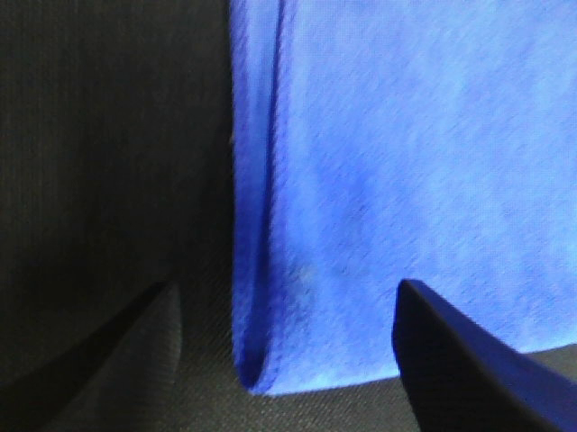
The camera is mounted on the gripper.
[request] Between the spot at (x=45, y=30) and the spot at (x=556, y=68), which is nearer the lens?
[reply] The spot at (x=45, y=30).
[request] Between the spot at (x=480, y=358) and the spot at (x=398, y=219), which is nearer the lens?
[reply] The spot at (x=480, y=358).
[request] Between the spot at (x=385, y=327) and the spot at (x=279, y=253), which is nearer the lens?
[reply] The spot at (x=279, y=253).
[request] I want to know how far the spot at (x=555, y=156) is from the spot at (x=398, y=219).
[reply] 8.4 cm.
